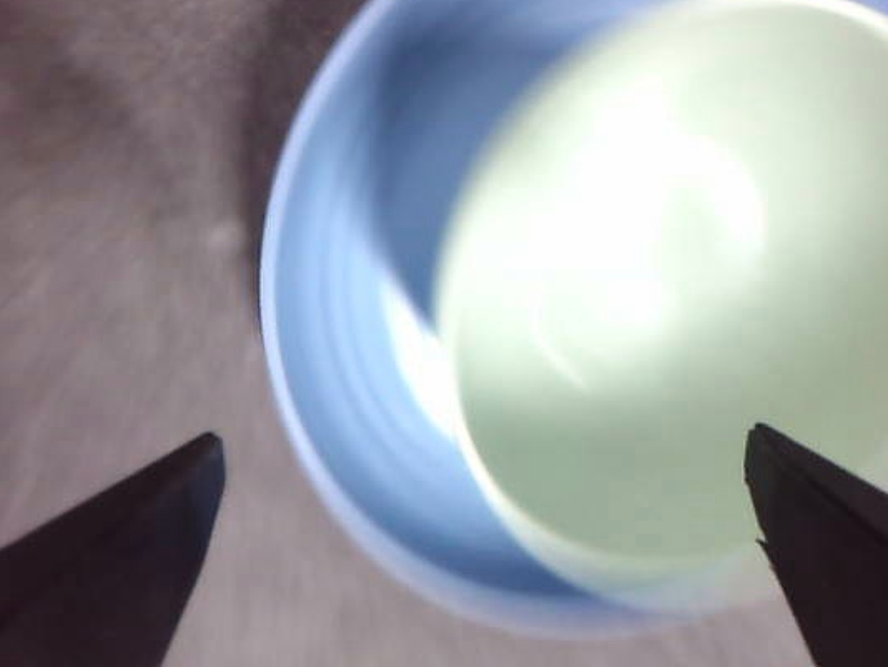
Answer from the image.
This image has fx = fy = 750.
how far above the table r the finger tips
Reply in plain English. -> I'd estimate 3.9 inches.
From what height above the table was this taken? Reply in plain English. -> The camera is at 8.2 inches.
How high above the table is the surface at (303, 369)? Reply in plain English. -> It's 0.7 inches up.
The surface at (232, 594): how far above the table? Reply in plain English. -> It's 0.0 inches up.
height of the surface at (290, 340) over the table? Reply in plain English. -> Its height is 0.8 inches.
